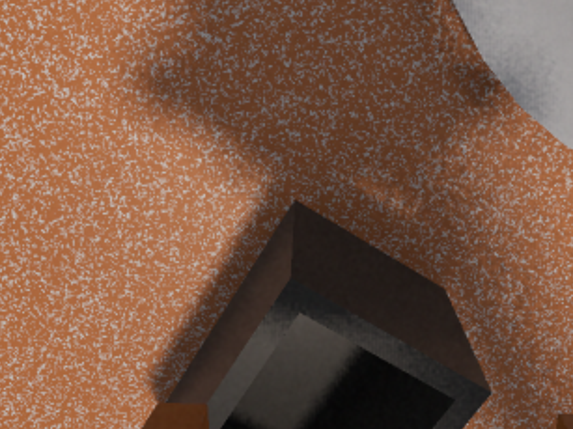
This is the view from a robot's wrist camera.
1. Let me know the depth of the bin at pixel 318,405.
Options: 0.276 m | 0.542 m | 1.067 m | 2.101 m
0.276 m
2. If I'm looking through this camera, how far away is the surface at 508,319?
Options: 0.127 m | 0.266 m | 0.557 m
0.266 m
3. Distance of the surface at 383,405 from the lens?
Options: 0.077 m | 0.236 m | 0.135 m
0.236 m
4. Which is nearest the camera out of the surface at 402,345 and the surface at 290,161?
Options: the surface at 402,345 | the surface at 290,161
the surface at 402,345
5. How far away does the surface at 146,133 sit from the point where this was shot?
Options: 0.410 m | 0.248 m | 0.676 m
0.248 m
